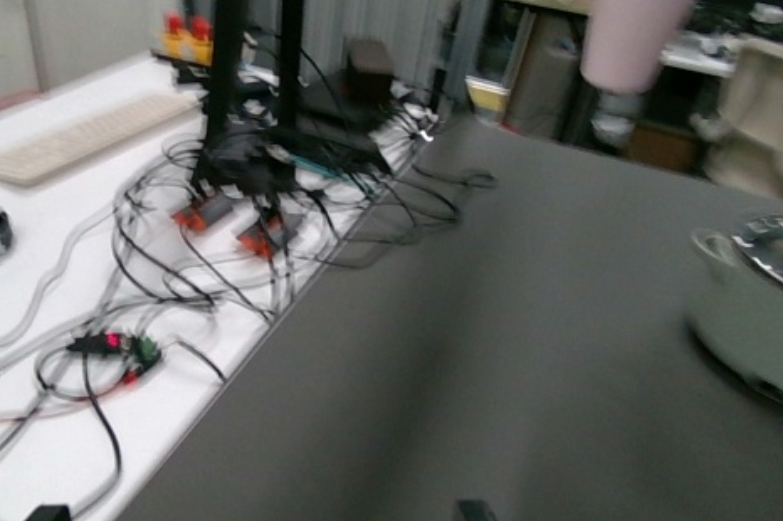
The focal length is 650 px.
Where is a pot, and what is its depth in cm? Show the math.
Location: (770, 308)
Edges: (762, 217), (762, 392)
Size in the image = 392 - 217 = 175 px
Actual size ≈ 21.2 cm
Distance from the camera = focal length × actual size / size in the image = 650 × 21.2 / 175 = 78.7 cm
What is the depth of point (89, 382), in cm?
68.3
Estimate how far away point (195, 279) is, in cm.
84.2
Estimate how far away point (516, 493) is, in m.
0.616
